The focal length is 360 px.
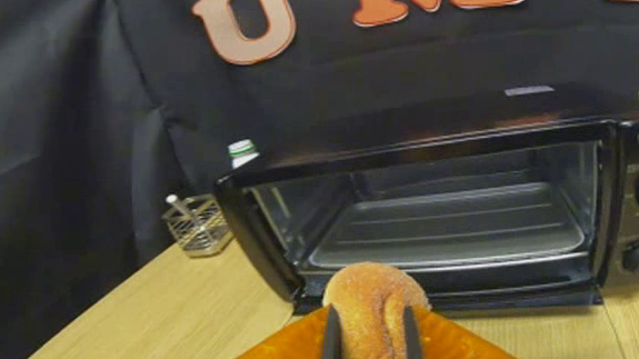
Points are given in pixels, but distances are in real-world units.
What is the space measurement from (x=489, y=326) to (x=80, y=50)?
111.0 centimetres

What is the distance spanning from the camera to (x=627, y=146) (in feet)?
0.488

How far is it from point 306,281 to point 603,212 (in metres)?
0.251

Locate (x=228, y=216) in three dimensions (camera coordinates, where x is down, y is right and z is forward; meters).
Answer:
(0.034, -0.075, 0.291)

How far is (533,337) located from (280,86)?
0.748 meters

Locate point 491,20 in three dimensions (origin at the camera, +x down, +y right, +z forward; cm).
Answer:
(-34.7, 31.0, 56.4)

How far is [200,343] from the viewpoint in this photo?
0.341 metres

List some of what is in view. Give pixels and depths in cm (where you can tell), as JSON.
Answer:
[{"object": "toaster oven", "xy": [469, 198], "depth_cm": 35.5}, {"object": "pastry", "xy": [375, 322]}, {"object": "basket", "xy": [197, 223], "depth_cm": 53.8}]

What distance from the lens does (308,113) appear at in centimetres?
81.5

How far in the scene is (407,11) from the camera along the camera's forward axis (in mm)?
624

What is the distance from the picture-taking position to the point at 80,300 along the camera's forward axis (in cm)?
74.6

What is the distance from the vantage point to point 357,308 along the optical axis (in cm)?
14.4

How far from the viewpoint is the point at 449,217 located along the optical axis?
1.082 feet

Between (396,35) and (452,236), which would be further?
(396,35)

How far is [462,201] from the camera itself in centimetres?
35.4

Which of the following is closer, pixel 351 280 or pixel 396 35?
pixel 351 280

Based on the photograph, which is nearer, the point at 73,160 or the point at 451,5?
the point at 451,5

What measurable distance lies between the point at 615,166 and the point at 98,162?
3.334 feet
